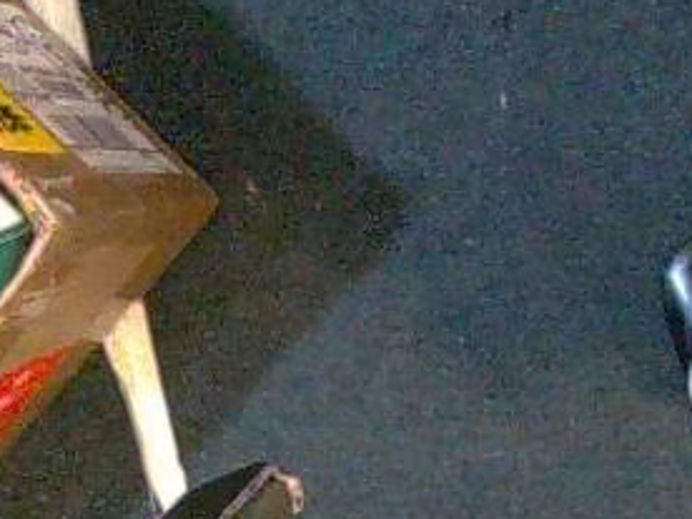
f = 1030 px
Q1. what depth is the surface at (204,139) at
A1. 0.678 m

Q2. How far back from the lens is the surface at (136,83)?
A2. 0.690 m

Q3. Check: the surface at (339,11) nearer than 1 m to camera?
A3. yes

